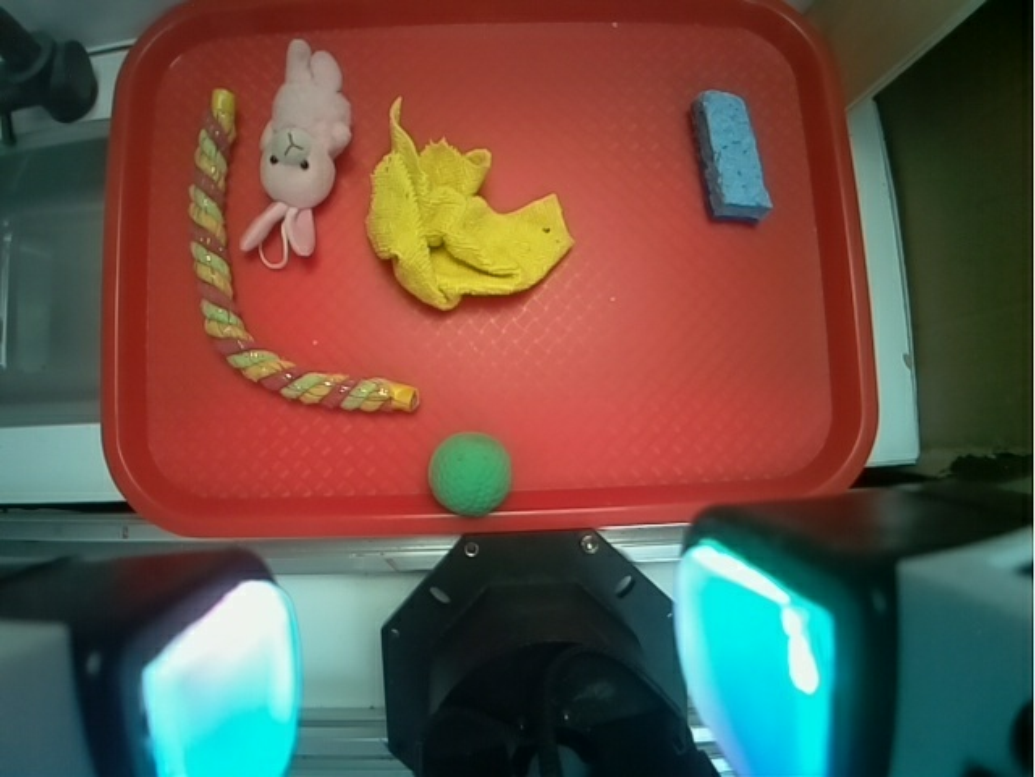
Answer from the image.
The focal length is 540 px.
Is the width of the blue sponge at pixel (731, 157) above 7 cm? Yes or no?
no
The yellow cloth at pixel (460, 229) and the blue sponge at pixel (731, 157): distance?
15.5 cm
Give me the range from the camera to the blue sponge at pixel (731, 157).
28.3 cm
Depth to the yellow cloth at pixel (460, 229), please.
26.2 cm
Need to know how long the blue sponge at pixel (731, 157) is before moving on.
7.3 cm
